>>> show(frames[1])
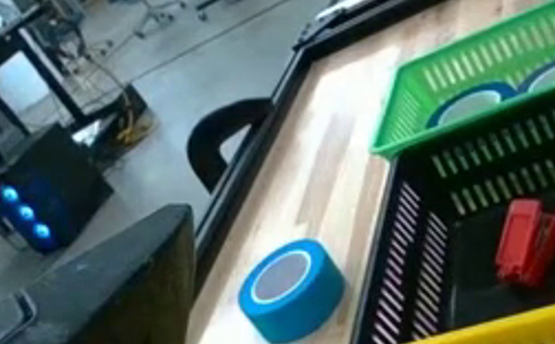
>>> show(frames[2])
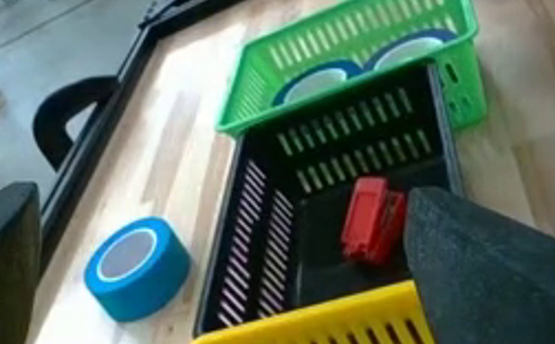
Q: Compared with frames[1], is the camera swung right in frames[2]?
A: yes
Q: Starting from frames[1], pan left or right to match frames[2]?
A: right
